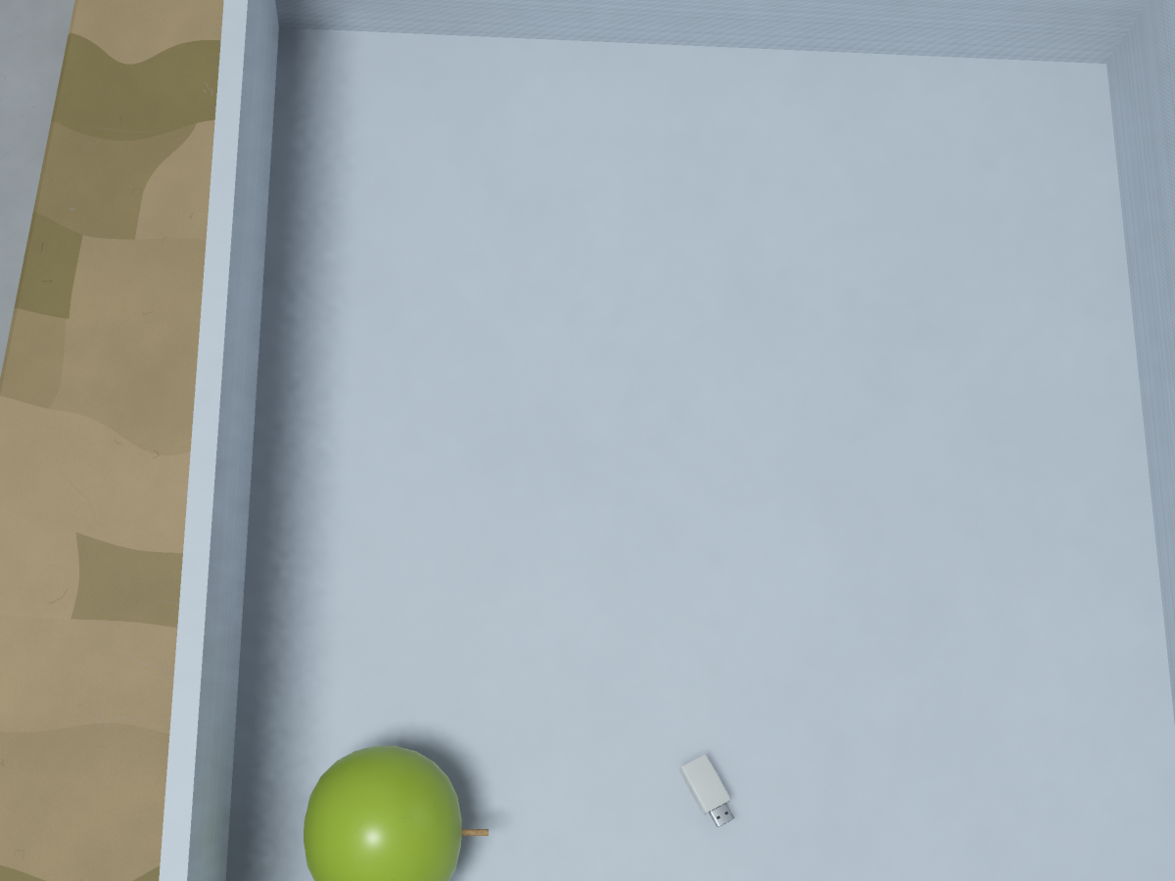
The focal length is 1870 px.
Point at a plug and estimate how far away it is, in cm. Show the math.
Location: (708, 790)
Opposite edges: (692, 761), (725, 822)
Apparent span = √((725 − 692)² + (822 − 761)²) = 69 px
True span ≈ 2.7 cm
Depth = focal length × true span ÷ apparent span = 1870 × 2.7 ÷ 69 = 73.2 cm
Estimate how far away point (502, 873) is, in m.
0.73
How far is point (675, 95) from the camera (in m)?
0.85
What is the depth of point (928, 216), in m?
0.84
